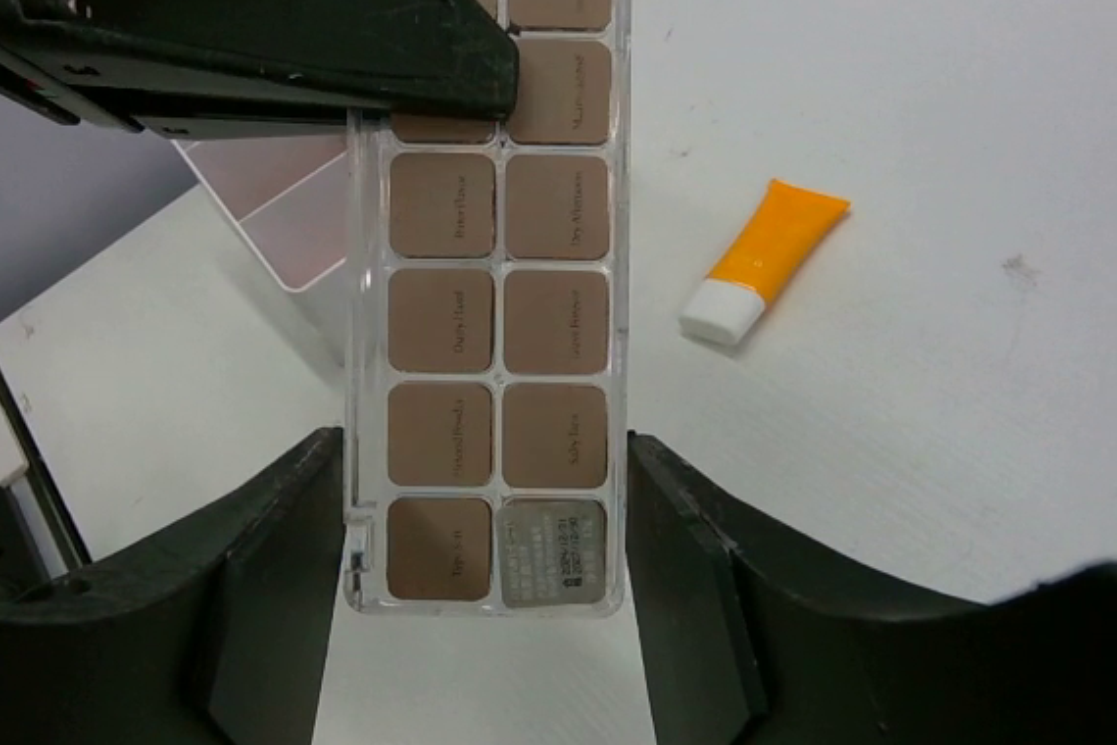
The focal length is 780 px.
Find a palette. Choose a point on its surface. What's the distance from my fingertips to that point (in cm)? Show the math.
Where the fingertips would meet: at (483, 450), depth ≈ 14.9 cm
Palette: at (486, 228), depth ≈ 14.5 cm
Ahead = object depth − fingertip depth = 14.5 − 14.9 = -0.4 cm
Right of the fingertips ≈ 0.1 cm
Down from the fingertips ≈ -4.2 cm
Straight-line distance = √(ahead² + right² + down²) = √((-0.4)² + 0.1² + (-4.2)²) = 4.2 cm
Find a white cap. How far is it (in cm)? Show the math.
Position in the image: (722, 310)
Edges: (689, 304), (756, 320)
Span in the image = √((756 − 689)² + (320 − 304)²) = 69 px
Physical span ≈ 3.3 cm
Depth = focal length × physical span ÷ span in the image = 780 × 3.3 ÷ 69 = 37.3 cm
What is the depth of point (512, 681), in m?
0.318
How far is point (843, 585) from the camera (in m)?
0.074
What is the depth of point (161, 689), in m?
0.065
